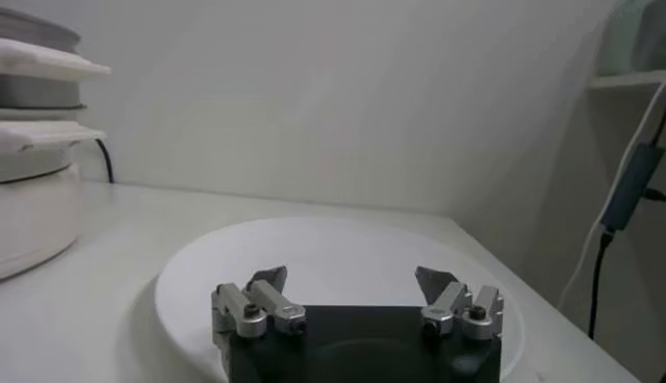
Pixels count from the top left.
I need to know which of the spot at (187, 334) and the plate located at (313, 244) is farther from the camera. The plate located at (313, 244).
